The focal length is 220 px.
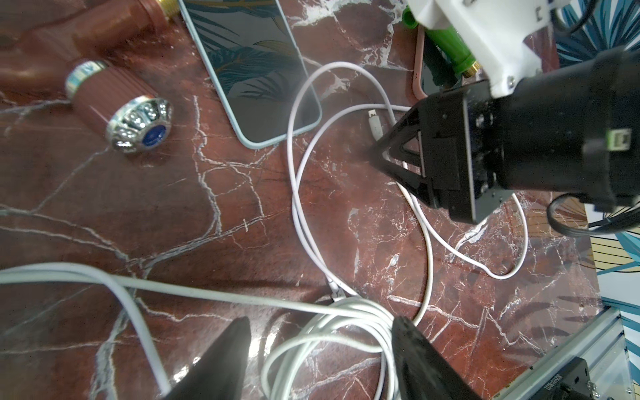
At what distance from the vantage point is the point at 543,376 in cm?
30.9

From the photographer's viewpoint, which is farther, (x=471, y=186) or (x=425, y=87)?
(x=425, y=87)

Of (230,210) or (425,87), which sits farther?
(425,87)

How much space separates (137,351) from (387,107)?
0.269 meters

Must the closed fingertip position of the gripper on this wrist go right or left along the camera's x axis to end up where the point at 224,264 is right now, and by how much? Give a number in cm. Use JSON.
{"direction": "left", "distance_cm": 6.7}

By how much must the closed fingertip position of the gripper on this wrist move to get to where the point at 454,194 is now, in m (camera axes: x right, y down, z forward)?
(0.073, -0.052, 0.026)

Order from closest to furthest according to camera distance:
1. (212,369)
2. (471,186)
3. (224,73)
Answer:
(212,369)
(471,186)
(224,73)

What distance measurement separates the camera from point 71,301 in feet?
0.401

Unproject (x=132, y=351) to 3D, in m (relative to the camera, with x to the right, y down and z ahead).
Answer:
(-0.110, 0.084, 0.131)

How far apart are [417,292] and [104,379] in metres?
0.246

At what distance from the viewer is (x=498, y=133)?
11.6 cm

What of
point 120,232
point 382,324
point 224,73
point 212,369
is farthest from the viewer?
point 382,324

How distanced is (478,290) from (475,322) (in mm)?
35

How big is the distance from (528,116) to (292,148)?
146 mm

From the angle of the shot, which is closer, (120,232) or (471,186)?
(471,186)

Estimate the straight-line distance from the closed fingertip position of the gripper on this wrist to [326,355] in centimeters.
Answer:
11.0

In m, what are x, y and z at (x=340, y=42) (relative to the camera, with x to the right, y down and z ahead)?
(0.021, -0.145, 0.222)

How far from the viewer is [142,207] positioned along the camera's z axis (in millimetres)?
140

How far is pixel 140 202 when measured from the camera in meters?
0.140

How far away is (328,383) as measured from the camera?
0.179m

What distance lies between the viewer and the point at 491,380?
26.7 centimetres

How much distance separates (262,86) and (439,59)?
0.757 feet

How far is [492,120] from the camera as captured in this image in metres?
0.118

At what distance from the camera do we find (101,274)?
0.395 feet

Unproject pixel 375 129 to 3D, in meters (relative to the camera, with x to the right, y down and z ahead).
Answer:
(0.057, -0.065, 0.227)

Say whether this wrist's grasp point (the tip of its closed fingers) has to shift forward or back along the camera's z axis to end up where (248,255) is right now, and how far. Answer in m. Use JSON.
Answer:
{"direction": "forward", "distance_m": 0.069}

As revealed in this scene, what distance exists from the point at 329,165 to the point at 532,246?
35.6 cm
